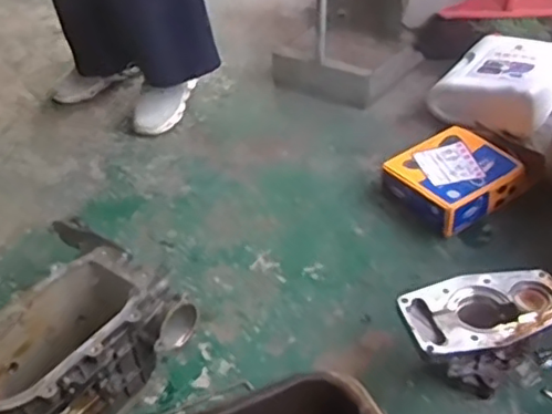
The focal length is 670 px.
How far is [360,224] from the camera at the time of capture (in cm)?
114.4

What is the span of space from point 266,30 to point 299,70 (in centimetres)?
20.0

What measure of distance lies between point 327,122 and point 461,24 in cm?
38.7

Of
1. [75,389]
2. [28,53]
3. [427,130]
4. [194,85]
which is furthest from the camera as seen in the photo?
[28,53]

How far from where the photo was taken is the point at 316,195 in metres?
1.21

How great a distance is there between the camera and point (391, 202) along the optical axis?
1.16 metres

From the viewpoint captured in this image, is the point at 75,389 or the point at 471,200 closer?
the point at 75,389

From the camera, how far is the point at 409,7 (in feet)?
4.99

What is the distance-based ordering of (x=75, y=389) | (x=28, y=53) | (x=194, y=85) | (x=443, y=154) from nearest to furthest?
(x=75, y=389) < (x=443, y=154) < (x=194, y=85) < (x=28, y=53)

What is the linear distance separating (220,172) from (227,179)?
26 mm

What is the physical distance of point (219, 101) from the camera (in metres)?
1.50

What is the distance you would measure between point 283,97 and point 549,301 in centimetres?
83.0

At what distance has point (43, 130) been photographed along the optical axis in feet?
4.54

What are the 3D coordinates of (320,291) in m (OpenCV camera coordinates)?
(0.068, 0.131, 1.032)

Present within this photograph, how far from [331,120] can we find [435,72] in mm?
299

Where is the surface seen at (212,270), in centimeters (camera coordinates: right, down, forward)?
(-10.2, 10.3, 107.7)

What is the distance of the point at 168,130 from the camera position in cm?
140.7

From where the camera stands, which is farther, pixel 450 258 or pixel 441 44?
pixel 441 44

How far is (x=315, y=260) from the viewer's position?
1.08 m

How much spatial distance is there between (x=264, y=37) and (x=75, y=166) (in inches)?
23.28

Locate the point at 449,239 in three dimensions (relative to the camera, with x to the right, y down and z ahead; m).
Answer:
(0.281, 0.053, 1.095)

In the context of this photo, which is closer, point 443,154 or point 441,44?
point 443,154

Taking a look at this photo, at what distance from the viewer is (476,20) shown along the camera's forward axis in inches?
58.63
